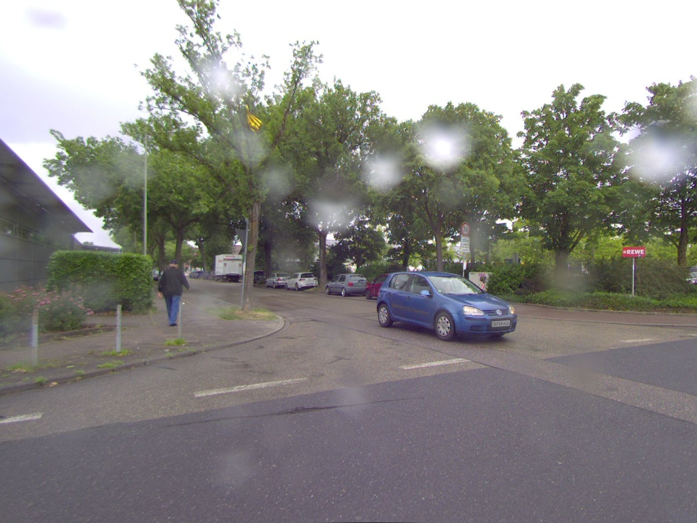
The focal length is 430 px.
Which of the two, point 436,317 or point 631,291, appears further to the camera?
point 631,291

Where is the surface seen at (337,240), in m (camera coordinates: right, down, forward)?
(-0.89, -1.83, 38.81)

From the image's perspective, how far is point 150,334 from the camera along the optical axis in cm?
924

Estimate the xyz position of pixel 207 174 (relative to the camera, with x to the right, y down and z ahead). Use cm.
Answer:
(-459, -274, 1439)

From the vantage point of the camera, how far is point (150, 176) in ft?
82.6

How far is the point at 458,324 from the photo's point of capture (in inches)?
352

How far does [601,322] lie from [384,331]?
7.09 meters

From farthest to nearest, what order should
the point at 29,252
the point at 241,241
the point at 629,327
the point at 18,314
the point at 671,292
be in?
1. the point at 29,252
2. the point at 671,292
3. the point at 241,241
4. the point at 629,327
5. the point at 18,314

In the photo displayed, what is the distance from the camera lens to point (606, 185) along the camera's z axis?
56.9ft

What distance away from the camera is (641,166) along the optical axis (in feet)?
57.6

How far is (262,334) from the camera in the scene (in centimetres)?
1008

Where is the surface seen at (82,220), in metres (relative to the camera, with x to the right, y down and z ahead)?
(-21.67, -3.23, 36.60)

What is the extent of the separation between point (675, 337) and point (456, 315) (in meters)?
5.39

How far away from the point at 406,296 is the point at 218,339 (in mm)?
4400

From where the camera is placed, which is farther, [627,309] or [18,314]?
[627,309]

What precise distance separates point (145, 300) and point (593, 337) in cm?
1345

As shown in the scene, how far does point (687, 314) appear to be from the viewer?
1474 centimetres

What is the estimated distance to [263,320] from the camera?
12.6 m

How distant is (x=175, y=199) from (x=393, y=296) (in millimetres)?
20317

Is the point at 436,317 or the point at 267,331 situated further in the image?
the point at 267,331

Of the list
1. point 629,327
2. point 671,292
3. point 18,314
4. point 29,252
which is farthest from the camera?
point 29,252

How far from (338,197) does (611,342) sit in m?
19.9

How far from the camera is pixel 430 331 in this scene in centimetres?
1003
